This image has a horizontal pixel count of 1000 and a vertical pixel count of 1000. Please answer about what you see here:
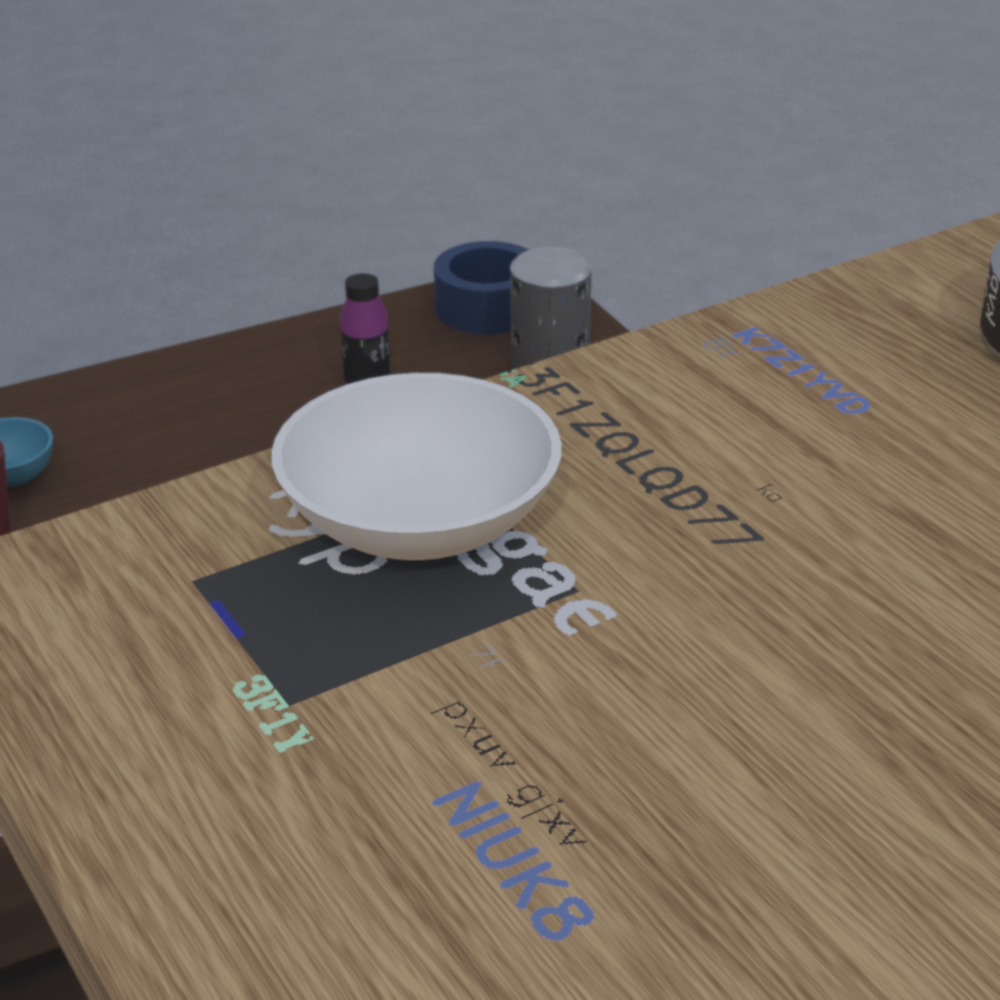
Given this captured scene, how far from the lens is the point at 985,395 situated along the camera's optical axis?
62.8 cm

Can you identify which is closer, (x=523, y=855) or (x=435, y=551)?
(x=523, y=855)

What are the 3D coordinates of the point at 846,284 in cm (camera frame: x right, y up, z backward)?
(13.6, 8.4, -69.6)

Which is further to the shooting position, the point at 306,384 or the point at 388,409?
the point at 306,384

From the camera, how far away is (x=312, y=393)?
1.646 meters

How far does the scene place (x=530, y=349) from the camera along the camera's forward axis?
1633 mm

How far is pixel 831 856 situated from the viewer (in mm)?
448

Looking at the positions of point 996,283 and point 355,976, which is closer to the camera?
point 355,976

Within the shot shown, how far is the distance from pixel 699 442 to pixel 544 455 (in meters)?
0.070

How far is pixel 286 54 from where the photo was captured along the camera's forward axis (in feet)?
11.455

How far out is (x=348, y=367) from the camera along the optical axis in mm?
1616

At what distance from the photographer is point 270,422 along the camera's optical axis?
160.6 cm

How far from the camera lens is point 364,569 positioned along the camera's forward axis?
0.547 m

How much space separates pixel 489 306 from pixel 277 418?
0.807 feet

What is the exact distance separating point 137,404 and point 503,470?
1.111m

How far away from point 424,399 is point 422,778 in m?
0.160

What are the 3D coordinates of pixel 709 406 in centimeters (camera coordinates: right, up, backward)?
(7.4, 3.3, -62.3)
